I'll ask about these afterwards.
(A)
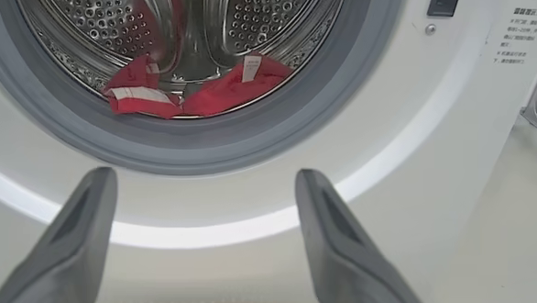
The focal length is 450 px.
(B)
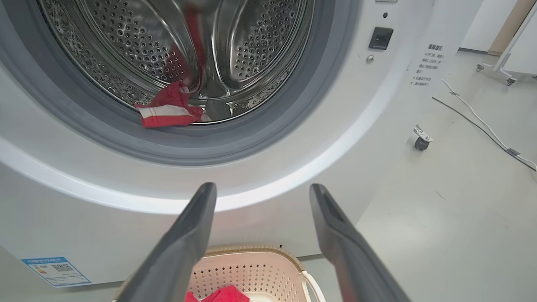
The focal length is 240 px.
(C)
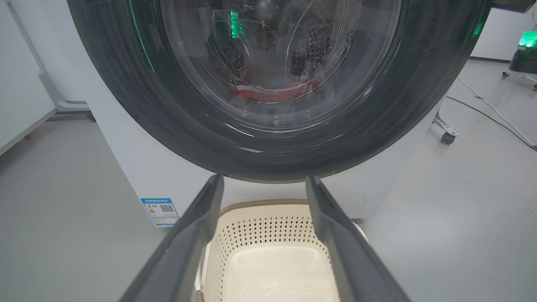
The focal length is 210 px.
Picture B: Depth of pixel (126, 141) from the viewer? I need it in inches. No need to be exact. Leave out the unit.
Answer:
10
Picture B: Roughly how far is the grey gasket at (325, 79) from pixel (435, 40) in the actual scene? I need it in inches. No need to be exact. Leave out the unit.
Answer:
4
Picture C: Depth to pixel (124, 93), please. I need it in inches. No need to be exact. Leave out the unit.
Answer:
10
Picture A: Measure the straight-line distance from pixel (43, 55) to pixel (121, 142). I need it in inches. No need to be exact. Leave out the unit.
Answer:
4
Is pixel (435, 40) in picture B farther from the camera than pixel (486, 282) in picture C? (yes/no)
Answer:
no
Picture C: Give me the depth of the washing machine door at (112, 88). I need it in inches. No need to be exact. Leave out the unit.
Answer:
9
